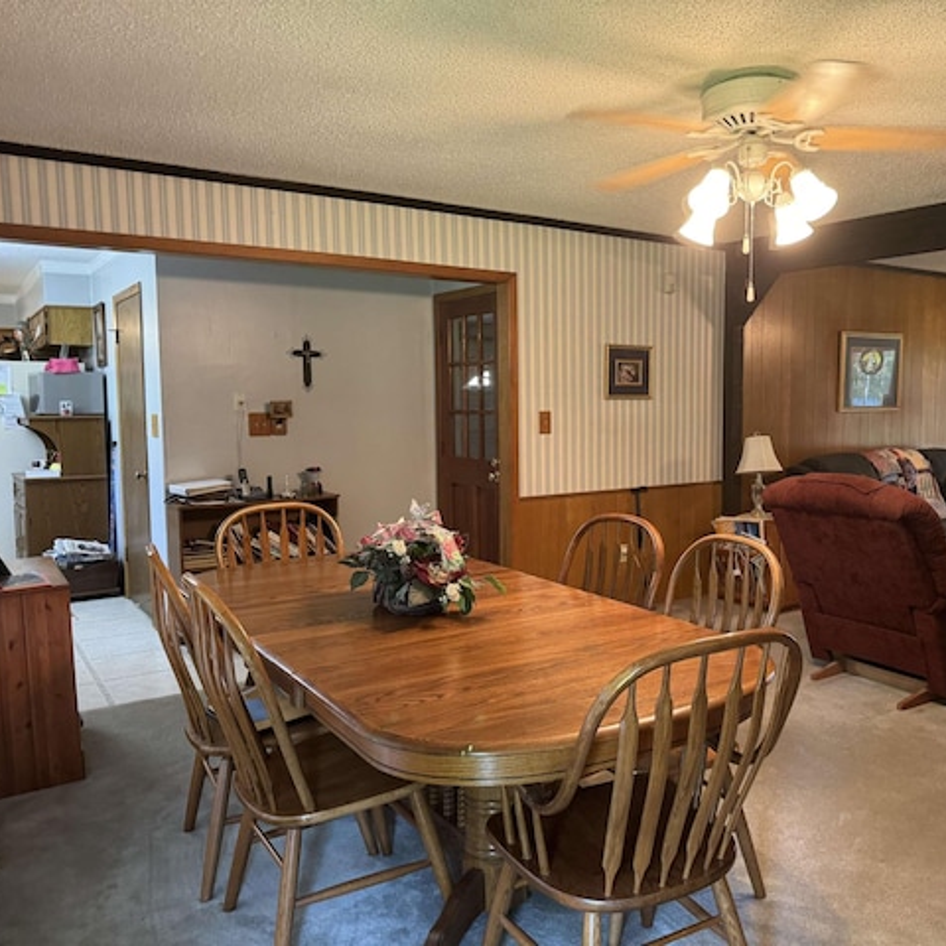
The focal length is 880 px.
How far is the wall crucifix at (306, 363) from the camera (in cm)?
549.6
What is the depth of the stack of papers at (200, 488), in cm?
490.2
